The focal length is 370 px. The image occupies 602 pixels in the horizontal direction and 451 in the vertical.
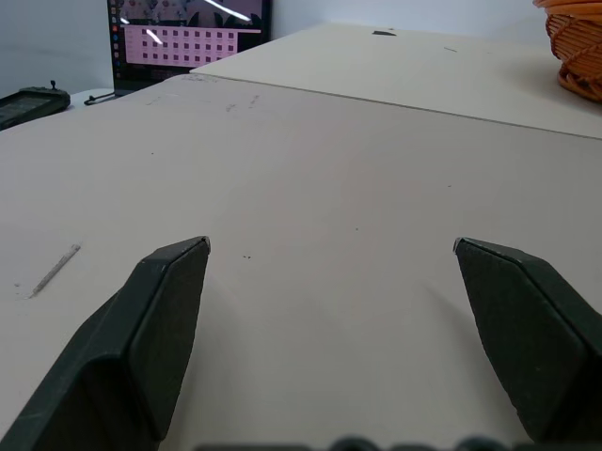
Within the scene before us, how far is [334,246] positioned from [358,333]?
39 mm

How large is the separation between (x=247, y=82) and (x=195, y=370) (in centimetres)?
28.5

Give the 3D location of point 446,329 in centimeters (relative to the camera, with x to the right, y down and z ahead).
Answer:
(4.2, 3.1, 10.9)

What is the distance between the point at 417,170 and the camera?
196mm

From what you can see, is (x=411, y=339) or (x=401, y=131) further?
(x=401, y=131)

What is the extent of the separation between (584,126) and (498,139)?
84mm

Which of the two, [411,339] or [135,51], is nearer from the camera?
[411,339]

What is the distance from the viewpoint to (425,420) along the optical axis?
0.09m

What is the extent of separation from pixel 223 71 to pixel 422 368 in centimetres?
33.2

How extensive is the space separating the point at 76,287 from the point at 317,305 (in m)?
0.08

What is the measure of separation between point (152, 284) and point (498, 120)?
278 millimetres

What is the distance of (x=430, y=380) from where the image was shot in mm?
95

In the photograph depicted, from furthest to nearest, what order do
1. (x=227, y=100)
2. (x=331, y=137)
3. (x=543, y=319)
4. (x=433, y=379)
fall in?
(x=227, y=100), (x=331, y=137), (x=433, y=379), (x=543, y=319)

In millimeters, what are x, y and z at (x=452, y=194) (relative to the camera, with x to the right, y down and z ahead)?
(71, -15, 175)

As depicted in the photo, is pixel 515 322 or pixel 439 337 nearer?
pixel 515 322

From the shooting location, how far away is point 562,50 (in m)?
0.34

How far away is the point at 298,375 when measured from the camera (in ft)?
0.31

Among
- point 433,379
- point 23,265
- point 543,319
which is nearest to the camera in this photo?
point 543,319

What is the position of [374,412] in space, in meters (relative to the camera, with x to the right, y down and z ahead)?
(0.017, 0.044, 0.088)

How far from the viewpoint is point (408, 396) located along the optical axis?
3.58 inches

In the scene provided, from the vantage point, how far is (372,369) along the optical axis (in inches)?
3.85

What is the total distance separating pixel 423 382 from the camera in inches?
3.70

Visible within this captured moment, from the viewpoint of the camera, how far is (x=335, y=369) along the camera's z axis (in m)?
0.10
